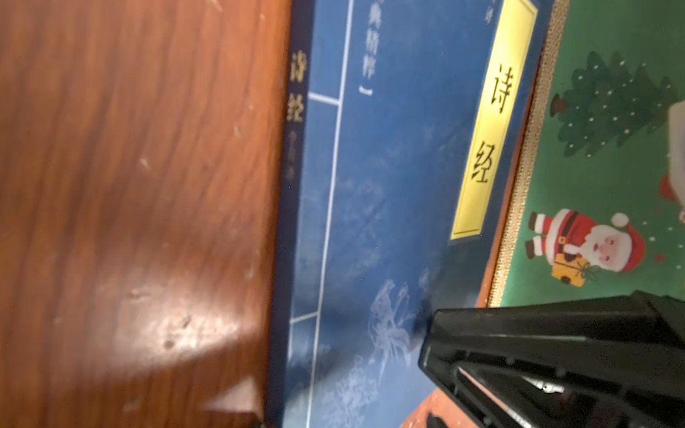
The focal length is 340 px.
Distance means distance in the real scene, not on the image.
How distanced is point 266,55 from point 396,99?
41mm

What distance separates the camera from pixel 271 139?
0.254ft

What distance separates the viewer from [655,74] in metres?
0.175

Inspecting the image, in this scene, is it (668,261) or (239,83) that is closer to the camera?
(239,83)

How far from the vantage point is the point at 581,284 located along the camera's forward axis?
20.3cm

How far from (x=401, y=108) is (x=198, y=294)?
72 mm

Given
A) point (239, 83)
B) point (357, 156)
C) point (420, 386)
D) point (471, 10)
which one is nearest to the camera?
point (239, 83)

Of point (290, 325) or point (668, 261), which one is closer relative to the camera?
point (290, 325)

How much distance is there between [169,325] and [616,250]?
0.750ft

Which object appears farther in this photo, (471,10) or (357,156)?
(471,10)

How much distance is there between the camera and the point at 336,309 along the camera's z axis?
0.099m

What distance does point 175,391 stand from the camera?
7.1 centimetres

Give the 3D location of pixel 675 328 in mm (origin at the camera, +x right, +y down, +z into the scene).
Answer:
(108, 35, 105)

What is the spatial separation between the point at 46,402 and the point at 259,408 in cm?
4.9

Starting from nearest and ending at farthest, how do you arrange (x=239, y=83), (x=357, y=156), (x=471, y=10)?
1. (x=239, y=83)
2. (x=357, y=156)
3. (x=471, y=10)

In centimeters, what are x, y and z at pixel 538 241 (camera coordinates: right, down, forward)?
(12.8, 1.8, 21.8)

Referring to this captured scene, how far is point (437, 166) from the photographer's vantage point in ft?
0.411

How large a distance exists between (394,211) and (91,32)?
0.083m

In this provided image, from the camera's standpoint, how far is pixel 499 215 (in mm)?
197

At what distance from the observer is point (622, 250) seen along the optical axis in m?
0.189

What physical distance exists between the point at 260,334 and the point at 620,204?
209mm

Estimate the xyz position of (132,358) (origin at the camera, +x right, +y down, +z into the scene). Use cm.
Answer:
(-4.0, 2.6, 6.4)

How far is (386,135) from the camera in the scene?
98mm
